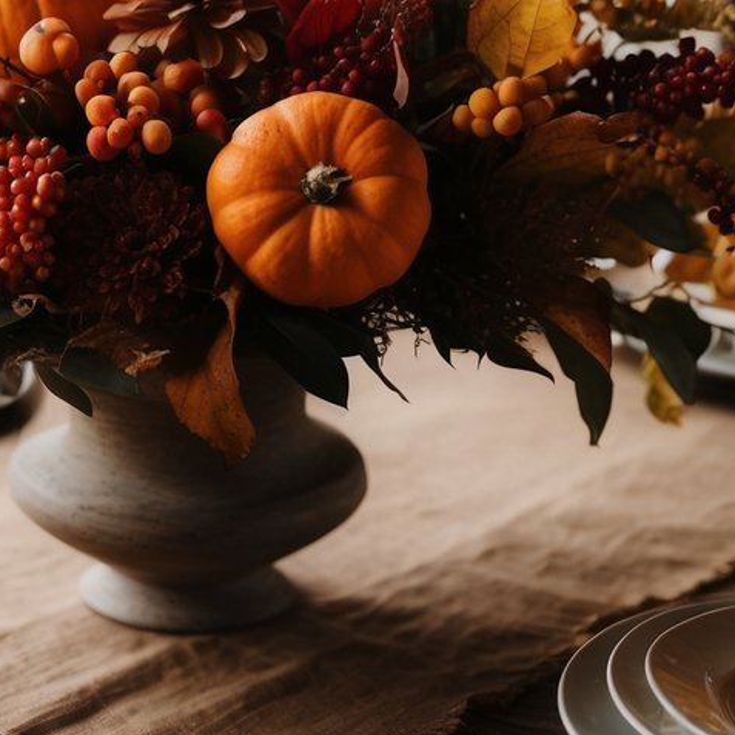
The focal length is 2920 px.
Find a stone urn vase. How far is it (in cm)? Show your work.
Pixel: (188, 501)
Edge pixels: (23, 512), (361, 493)
Apparent size = √((361 - 23)² + (512 - 493)²) = 339 px
Physical size ≈ 19.6 cm
Depth = focal length × physical size / apparent size = 2920 × 19.6 / 339 = 168.8 cm
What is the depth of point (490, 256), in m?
1.64
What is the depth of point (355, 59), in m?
1.60
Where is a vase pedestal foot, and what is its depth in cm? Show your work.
Pixel: (187, 600)
Edge pixels: (80, 595), (293, 600)
Apparent size = √((293 - 80)² + (600 - 595)²) = 213 px
Physical size ≈ 12.7 cm
Depth = focal length × physical size / apparent size = 2920 × 12.7 / 213 = 174.1 cm
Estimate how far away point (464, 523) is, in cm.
189.1
